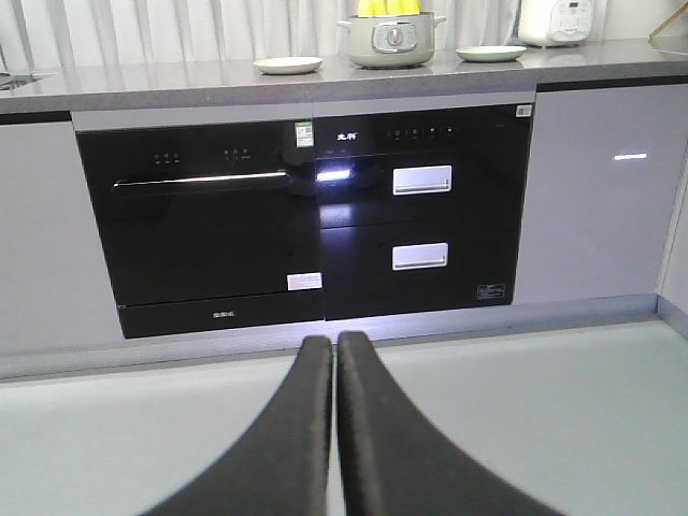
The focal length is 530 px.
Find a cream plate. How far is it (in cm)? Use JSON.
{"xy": [481, 54], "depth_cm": 146.2}
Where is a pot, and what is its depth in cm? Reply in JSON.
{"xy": [383, 42], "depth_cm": 139.0}
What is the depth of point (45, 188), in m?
1.374
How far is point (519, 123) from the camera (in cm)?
141.1
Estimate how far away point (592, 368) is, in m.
1.517
